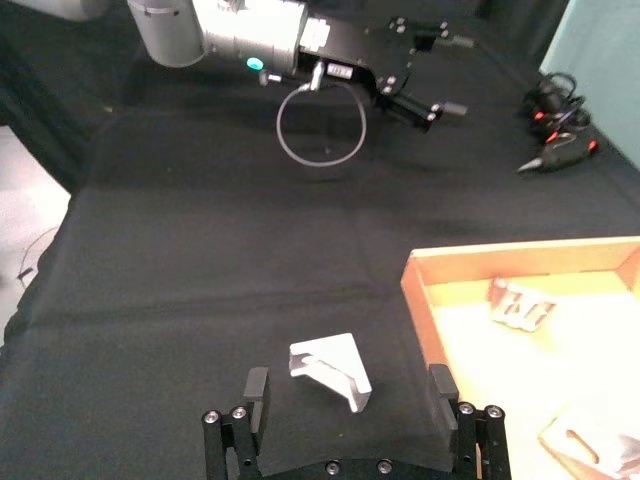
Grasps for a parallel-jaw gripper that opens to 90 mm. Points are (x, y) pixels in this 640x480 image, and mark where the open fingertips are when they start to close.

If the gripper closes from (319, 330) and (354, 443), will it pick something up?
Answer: Yes

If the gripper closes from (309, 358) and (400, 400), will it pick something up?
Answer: No

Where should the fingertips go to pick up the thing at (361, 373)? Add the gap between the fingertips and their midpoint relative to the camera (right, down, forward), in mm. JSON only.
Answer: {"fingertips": [[272, 369], [382, 400]], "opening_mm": 73, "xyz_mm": [5, 92, 253]}

